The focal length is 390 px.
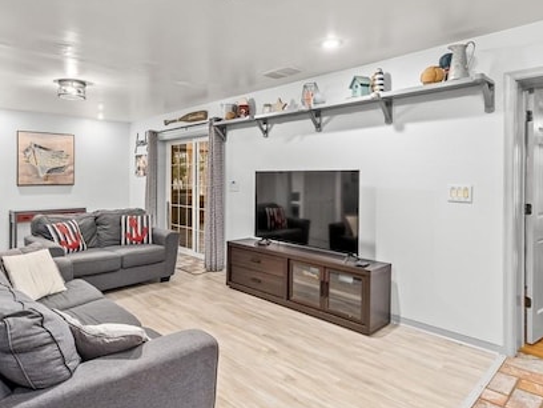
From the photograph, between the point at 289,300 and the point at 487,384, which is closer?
the point at 487,384

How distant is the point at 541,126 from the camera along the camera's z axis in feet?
10.7

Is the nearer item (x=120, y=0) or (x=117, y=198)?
(x=120, y=0)

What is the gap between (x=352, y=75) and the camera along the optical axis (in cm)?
391

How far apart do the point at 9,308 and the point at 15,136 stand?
18.1 ft

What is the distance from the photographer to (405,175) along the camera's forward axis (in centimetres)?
358

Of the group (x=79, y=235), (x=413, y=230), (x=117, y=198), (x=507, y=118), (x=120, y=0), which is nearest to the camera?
(x=120, y=0)

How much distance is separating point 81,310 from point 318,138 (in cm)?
279

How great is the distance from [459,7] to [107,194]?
6.16 m

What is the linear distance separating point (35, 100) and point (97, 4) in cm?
348

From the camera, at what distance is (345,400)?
7.97 feet

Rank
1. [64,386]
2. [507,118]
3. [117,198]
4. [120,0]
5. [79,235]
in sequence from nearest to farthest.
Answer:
[64,386] < [120,0] < [507,118] < [79,235] < [117,198]

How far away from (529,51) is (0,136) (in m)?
6.55

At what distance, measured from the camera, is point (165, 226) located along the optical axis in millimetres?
6643

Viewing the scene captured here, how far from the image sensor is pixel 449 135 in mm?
3315

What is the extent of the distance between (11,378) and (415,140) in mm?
3259

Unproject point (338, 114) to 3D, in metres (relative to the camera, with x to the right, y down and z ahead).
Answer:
(0.66, -0.91, 4.03)

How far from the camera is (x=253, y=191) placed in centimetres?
497

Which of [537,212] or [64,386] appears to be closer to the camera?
[64,386]

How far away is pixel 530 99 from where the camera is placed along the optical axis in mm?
3123

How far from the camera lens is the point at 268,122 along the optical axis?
4682 millimetres

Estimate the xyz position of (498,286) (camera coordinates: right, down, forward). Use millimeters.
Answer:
(1664, 598, 3149)

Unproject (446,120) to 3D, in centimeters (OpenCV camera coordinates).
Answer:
(140, -68, 332)
